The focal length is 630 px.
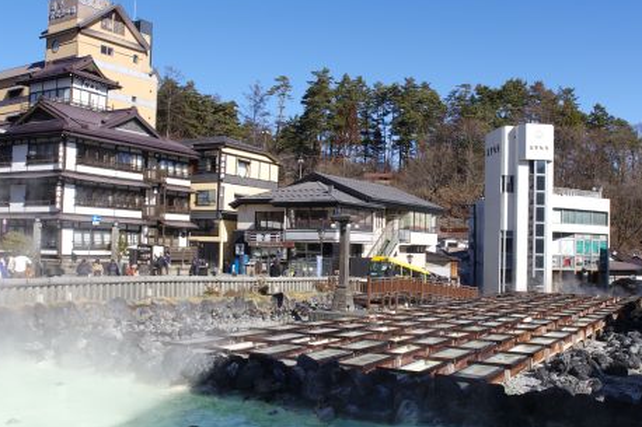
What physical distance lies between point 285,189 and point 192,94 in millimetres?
26784

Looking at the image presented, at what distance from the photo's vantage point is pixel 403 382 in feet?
39.5

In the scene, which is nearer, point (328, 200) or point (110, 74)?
point (328, 200)

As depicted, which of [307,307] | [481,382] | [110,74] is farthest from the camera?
[110,74]

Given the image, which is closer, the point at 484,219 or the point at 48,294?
the point at 48,294

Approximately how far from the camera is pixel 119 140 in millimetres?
39641

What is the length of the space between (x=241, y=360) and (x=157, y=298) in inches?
555

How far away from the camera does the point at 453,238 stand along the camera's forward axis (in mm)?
58191

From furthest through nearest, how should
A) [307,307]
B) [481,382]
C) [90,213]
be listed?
[90,213], [307,307], [481,382]

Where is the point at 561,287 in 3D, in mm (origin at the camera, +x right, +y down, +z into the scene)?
(18184, 5618, 46918)

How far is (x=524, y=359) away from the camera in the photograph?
14.9m

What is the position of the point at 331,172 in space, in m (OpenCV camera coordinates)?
(1.09, -4.15, 64.00)

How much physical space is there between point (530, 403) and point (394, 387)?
2.58m

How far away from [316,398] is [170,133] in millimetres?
55232

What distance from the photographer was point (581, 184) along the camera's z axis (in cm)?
6473

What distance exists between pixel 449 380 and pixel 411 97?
59.0m

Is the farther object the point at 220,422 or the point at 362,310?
the point at 362,310

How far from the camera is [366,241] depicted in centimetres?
4221

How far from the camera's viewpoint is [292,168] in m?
68.2

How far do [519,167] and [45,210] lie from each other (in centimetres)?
2928

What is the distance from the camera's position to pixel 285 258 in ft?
140

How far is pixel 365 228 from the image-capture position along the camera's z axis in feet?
139

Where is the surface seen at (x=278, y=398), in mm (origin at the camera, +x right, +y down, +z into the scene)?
(-877, 3816, 12965)
